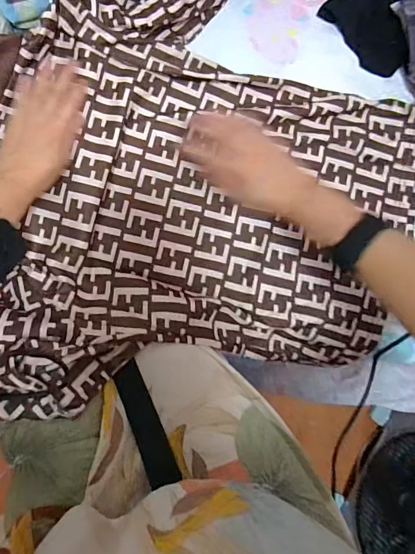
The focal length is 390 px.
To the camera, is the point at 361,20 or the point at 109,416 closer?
the point at 109,416

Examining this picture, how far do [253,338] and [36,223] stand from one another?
0.325 metres

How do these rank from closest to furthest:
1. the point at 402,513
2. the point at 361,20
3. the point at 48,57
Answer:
1. the point at 48,57
2. the point at 361,20
3. the point at 402,513

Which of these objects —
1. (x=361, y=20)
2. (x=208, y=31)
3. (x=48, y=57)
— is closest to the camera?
(x=48, y=57)

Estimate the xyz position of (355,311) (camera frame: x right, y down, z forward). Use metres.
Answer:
(0.182, 0.031, 0.581)

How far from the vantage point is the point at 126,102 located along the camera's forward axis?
45.6cm

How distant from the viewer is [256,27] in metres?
0.516

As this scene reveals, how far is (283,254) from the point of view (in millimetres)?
555

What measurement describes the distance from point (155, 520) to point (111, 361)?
17.1cm

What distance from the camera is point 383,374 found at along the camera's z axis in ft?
2.309

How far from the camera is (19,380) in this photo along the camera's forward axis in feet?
1.274

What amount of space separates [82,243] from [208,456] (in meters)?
0.259

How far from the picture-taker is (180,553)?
310 millimetres

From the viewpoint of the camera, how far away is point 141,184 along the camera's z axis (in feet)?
1.599

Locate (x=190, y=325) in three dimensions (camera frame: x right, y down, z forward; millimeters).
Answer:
(-29, 48, 492)

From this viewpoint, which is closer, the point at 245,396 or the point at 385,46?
the point at 245,396

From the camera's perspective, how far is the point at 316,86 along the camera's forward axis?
550 millimetres

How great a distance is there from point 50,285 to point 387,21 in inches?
23.32

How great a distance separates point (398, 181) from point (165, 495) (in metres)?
0.481

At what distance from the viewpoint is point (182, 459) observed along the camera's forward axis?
1.484 ft

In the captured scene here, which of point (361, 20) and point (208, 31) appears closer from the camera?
point (208, 31)

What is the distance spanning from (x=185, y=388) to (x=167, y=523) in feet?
0.477

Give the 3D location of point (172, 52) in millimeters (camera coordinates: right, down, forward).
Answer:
(-47, -293, 456)
